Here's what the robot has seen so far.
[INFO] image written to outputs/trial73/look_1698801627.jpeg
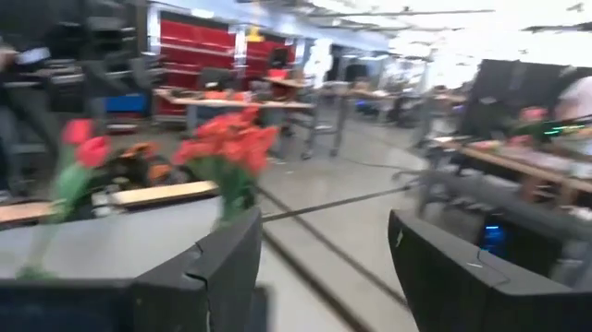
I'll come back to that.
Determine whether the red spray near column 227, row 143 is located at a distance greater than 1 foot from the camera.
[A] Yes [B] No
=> [A] Yes
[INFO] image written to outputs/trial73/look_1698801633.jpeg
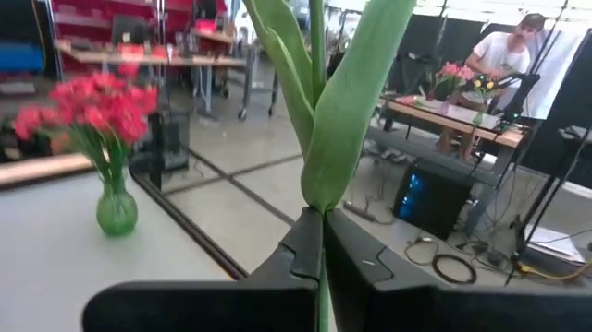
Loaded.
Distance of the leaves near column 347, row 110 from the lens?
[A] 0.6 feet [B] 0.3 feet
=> [B] 0.3 feet
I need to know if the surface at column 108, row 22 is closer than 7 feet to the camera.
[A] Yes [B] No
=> [B] No
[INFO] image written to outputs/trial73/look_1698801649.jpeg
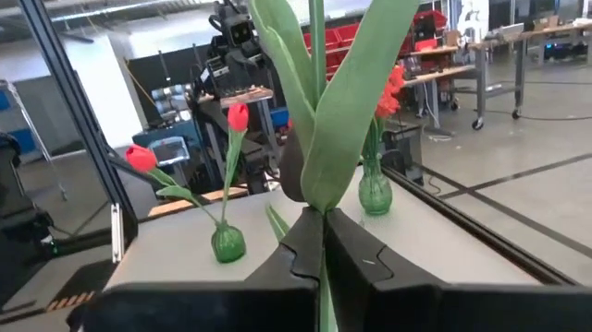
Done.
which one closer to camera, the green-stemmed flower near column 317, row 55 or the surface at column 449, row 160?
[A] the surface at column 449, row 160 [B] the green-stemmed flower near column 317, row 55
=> [B] the green-stemmed flower near column 317, row 55
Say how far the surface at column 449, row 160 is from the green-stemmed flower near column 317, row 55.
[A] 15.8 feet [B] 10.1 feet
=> [B] 10.1 feet
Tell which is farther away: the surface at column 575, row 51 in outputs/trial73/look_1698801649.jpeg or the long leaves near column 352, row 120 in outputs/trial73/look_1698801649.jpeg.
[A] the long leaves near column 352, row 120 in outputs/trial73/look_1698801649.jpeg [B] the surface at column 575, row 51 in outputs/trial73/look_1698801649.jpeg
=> [B] the surface at column 575, row 51 in outputs/trial73/look_1698801649.jpeg
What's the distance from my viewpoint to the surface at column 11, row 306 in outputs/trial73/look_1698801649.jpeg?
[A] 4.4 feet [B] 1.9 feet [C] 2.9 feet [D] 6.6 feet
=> [D] 6.6 feet
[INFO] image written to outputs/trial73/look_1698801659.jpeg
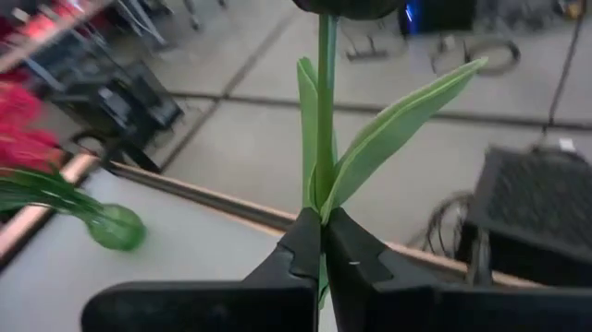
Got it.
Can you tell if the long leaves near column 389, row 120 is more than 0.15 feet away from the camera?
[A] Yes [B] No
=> [A] Yes
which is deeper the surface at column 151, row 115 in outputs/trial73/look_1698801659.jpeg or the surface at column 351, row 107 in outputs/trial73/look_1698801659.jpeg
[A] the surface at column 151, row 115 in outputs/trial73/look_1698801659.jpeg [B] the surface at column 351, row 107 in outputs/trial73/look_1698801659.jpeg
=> [A] the surface at column 151, row 115 in outputs/trial73/look_1698801659.jpeg
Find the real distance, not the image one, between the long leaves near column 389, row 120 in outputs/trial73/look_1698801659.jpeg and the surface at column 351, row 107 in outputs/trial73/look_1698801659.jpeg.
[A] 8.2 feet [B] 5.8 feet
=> [B] 5.8 feet
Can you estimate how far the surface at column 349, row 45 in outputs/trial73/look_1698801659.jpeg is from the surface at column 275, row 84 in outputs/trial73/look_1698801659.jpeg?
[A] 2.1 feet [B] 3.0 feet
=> [A] 2.1 feet
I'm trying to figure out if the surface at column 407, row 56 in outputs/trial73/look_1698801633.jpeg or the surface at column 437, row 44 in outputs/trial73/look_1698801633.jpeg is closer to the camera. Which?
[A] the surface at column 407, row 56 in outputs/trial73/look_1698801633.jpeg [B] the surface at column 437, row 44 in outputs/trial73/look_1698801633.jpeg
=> [A] the surface at column 407, row 56 in outputs/trial73/look_1698801633.jpeg
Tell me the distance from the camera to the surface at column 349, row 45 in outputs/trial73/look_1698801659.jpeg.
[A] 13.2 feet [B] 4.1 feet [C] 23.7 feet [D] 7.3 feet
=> [D] 7.3 feet
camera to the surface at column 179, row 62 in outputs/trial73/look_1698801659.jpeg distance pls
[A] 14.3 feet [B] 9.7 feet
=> [B] 9.7 feet
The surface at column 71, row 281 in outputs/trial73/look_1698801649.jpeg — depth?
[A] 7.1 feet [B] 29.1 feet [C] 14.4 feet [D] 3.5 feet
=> [A] 7.1 feet
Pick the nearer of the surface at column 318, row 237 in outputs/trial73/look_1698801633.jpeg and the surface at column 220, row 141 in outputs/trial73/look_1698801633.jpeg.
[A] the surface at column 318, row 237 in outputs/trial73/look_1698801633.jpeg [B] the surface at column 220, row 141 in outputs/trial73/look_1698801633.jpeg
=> [A] the surface at column 318, row 237 in outputs/trial73/look_1698801633.jpeg
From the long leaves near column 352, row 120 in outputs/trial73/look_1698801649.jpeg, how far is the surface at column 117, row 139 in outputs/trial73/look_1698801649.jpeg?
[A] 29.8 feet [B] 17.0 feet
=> [B] 17.0 feet
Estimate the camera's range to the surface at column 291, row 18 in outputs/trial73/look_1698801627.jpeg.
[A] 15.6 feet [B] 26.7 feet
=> [A] 15.6 feet
